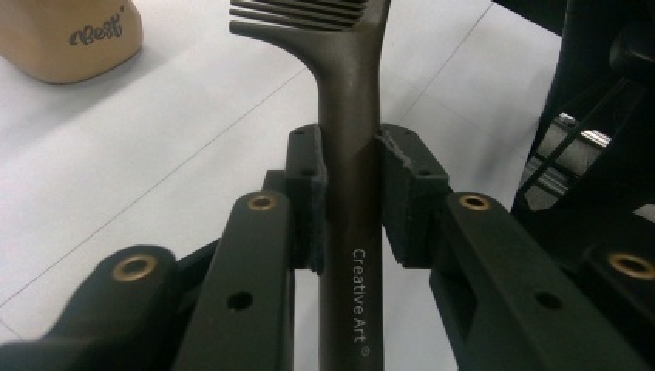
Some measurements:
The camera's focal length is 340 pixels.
- Estimate the camera's range to the surface at x=87, y=141. Measure in centimetres.
= 20.3
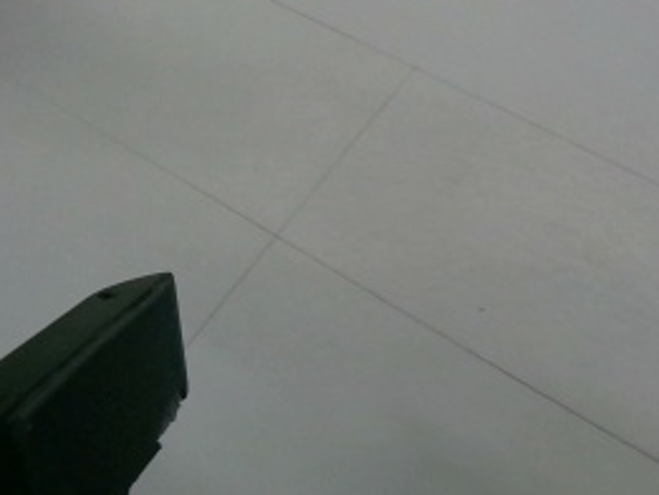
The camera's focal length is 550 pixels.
- Estimate the camera's range to the surface at x=241, y=299. Measure in centimetres.
= 18.8
